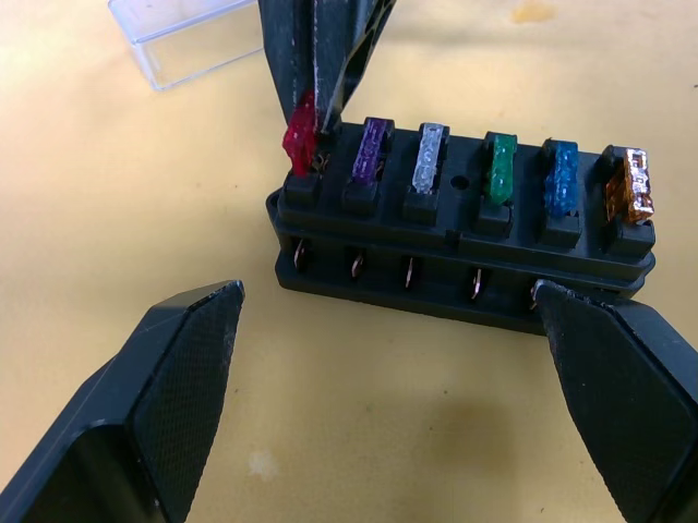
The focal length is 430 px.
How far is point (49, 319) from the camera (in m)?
0.131
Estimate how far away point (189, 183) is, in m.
0.157
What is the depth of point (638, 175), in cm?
10.0
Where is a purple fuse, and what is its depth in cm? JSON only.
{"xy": [372, 153], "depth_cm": 10.8}
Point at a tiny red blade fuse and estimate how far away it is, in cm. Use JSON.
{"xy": [299, 144], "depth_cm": 10.3}
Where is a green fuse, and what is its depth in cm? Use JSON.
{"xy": [500, 174], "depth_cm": 10.4}
